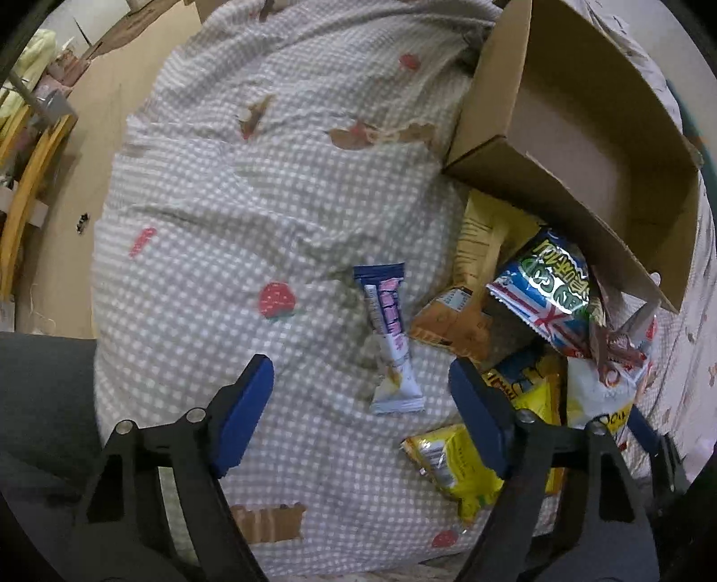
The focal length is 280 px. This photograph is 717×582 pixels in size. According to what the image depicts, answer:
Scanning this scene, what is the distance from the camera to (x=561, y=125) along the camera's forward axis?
187 mm

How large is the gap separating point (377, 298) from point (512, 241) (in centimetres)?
9.5

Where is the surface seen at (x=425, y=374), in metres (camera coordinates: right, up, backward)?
(0.041, -0.055, -0.164)

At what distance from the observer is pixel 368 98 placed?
0.604 ft

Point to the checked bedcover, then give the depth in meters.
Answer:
(233,215), 0.146 meters

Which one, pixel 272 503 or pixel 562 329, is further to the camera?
pixel 562 329

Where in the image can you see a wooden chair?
[27,178]

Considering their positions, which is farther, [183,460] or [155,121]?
[155,121]

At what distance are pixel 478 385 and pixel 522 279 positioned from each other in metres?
0.078

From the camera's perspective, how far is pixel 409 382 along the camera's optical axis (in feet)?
0.484

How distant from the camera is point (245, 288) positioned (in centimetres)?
14.9

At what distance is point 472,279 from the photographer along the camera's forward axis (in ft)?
0.497

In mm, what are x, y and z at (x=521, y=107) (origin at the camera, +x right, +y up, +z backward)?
(152, 169, -186)

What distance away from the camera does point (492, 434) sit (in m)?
0.068

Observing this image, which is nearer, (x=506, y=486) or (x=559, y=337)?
(x=506, y=486)

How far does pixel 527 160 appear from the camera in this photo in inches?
4.25

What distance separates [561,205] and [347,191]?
0.439 feet

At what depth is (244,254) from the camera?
15.3 cm

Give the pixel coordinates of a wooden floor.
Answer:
[93, 117]

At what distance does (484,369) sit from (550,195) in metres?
0.124
